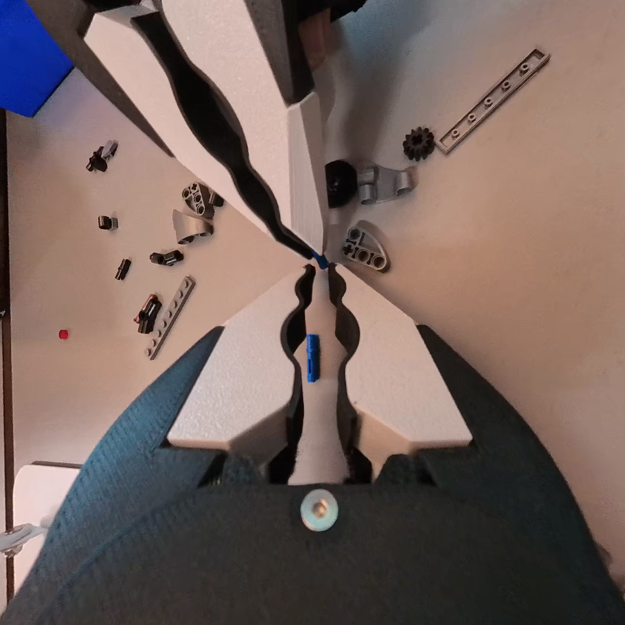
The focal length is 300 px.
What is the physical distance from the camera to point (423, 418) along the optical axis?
68 mm

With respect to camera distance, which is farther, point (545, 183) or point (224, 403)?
point (545, 183)

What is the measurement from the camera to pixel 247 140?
0.314 feet

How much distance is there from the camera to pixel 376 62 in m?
0.144

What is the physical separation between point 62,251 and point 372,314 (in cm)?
30.0

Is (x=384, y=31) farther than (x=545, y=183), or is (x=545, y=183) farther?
(x=384, y=31)

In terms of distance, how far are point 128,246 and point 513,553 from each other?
26.3cm

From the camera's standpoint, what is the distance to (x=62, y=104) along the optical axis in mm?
279

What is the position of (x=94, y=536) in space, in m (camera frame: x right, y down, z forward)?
(-0.035, 0.036, 0.052)

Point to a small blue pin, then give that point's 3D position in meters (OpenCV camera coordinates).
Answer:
(321, 260), at (0.005, -0.025, 0.142)

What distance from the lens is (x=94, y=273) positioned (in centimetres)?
25.0

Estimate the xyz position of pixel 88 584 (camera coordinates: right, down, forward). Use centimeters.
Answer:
(-3.1, 3.7, 4.5)

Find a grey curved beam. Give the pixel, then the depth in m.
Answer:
(365, 250), 0.140 m

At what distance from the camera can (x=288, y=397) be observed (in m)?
0.074

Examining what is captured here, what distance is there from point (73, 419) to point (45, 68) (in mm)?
302

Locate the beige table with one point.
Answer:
[528, 328]

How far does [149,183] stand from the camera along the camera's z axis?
221 mm

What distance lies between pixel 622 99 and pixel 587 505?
0.477ft

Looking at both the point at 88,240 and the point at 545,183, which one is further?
the point at 88,240

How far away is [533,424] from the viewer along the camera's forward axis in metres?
0.115
